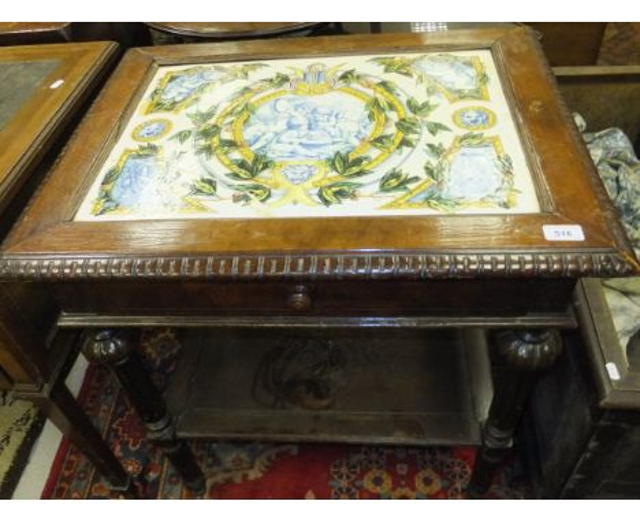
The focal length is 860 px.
I need to know which of the undertier shelf and the drawer front is farther from the camera. The undertier shelf
Check: the turned wooden leg at (512, 396) nearer than 0.8 metres to camera? Write 1 for yes and 0 for no. 0
Would you say the ceramic tile top is behind the surface at (204, 403), depth-wise, from the camera's view? Write 1 for yes and 0 for no. 0
Estimate the camera's range to the surface at (140, 385). 1.234 metres
distance from camera to the surface at (339, 185)? 1.069 metres
Camera-to-surface at (494, 247) range? 0.974 metres
how far apart the undertier shelf at (331, 386) and the ceramic tile top at (317, 141) 0.469 metres
Estimate the true distance between the drawer front at (319, 296) and the turned wooden leg at (512, 396). 0.322 metres
